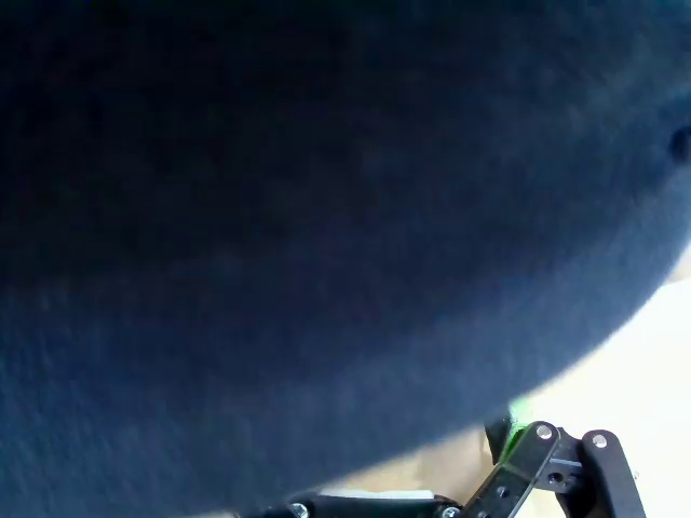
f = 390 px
Checking: how far is the point at (648,445) from the point at (637,411)? Report lengths in cm. Round it. Write numbers in words. Answer: three centimetres
Distance of the point at (650,445) relative to the point at (648,488)? Report lengths in cm. Round it. Write numbers in words. Answer: three centimetres
Estimate the distance from the camera to the point at (650,445). Report lengths in cm. Round it. Write numbers in words. Answer: twenty-one centimetres
Need depth of the point at (648,445) from the camera. Report lengths in cm. Round it. Write numbers in words. Answer: twenty-one centimetres
How far away from the viewer does the point at (637,411) sit? Report lengths in cm. Round it. Write numbers in words. Answer: twenty-three centimetres
Find the depth of the point at (475,471). Report lengths in cm. Round it. Write numbers in words. Answer: twenty-two centimetres
which one is more distant the point at (648,488) or the point at (650,413) Answer: the point at (650,413)
